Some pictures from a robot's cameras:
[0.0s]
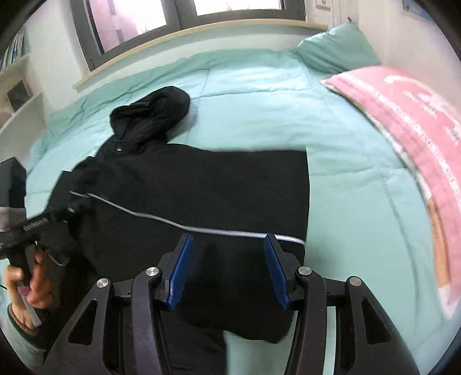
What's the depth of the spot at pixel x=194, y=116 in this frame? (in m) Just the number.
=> 0.428
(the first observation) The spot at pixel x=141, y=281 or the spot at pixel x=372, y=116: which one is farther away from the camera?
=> spot at pixel x=372, y=116
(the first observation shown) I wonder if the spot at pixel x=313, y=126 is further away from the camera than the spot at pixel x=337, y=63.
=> no
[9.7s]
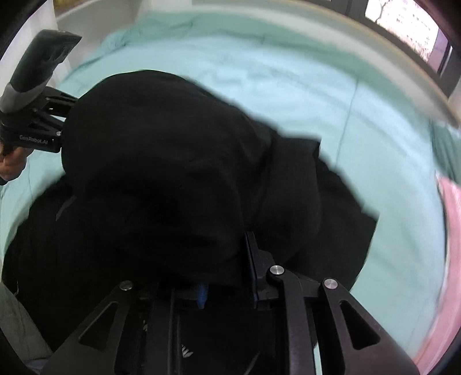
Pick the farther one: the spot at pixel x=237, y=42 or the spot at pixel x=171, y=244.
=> spot at pixel x=237, y=42
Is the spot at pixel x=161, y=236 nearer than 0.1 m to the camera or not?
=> yes
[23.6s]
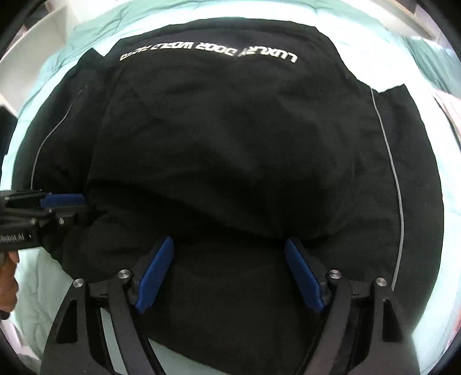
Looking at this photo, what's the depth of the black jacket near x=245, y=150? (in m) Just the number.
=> 0.091
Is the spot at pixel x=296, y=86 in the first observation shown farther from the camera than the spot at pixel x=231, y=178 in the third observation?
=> yes
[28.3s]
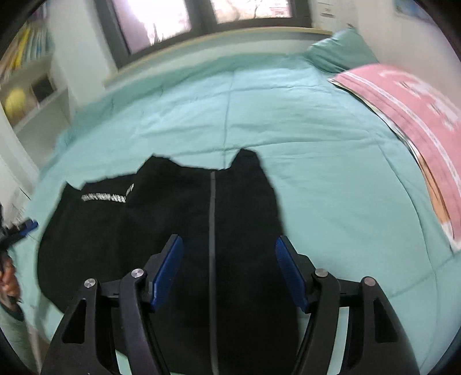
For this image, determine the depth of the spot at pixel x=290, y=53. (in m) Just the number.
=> 0.628
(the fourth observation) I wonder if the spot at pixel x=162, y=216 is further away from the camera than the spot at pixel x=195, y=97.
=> no
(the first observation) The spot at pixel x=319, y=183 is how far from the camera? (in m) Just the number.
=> 0.255
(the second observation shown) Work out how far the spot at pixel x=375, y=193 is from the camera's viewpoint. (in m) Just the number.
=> 0.240
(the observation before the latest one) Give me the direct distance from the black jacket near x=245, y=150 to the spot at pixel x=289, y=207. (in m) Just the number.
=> 0.041
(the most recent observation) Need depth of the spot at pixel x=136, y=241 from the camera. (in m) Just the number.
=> 0.182
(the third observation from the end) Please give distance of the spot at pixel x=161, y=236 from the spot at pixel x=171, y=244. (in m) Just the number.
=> 0.005
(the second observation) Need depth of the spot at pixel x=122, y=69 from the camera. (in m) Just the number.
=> 0.412
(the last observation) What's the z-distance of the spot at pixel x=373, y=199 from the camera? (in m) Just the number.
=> 0.216
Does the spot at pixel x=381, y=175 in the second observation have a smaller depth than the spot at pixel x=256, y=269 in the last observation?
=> no
